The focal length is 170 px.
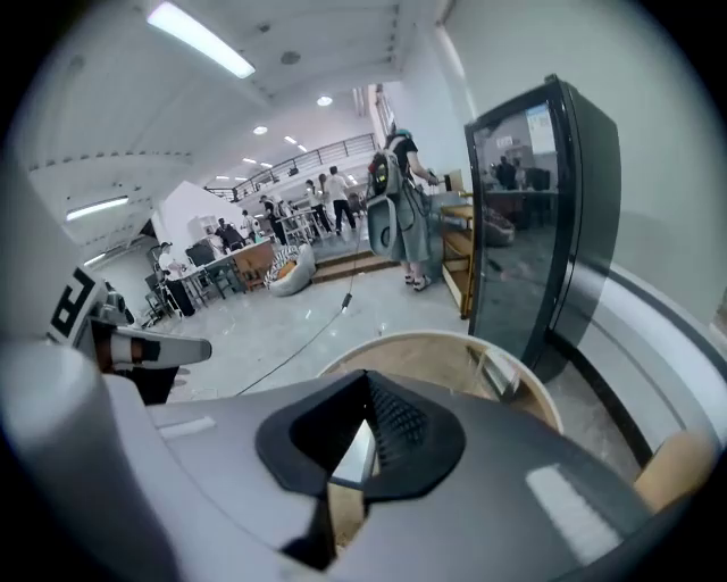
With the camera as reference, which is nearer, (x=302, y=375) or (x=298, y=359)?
(x=302, y=375)

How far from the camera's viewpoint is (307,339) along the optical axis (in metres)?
1.347

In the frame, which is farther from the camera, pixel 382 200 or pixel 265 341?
pixel 265 341

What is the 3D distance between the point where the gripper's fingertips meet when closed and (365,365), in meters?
0.439

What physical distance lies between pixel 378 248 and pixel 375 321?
1.956 ft

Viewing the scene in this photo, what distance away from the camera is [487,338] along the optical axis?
665mm

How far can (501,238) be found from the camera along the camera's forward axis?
1.525ft

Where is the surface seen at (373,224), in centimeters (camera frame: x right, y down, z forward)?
(5.3, -51.0, 139.5)

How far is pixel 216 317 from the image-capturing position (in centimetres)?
223.5

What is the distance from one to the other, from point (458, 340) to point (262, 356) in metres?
1.472

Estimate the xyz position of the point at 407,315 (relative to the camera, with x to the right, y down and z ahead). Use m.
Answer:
(0.318, 0.239, 1.314)

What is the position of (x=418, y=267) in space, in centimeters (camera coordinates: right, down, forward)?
(46.4, -15.6, 149.3)

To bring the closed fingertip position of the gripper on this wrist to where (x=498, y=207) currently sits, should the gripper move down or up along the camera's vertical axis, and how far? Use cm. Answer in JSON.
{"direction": "up", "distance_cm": 29.9}

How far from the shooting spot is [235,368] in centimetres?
116.9

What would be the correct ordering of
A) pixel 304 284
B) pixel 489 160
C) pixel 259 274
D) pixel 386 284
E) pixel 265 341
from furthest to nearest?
pixel 259 274
pixel 304 284
pixel 386 284
pixel 265 341
pixel 489 160

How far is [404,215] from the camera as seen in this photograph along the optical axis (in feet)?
4.136

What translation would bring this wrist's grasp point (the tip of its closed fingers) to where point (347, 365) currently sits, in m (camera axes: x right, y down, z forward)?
(-0.053, 0.189, 0.379)

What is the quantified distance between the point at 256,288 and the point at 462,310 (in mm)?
3238

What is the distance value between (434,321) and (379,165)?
4.138 ft

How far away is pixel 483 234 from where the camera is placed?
0.540 m

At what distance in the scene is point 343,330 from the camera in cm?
134.6

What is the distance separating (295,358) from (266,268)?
2101 millimetres

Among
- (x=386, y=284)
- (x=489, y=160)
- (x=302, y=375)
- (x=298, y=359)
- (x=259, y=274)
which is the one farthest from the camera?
(x=259, y=274)

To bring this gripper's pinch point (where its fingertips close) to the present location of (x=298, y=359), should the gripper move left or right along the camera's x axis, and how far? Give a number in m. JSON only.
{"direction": "left", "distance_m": 0.500}

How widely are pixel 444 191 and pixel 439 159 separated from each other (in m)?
0.530

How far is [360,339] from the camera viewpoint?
1.208 m
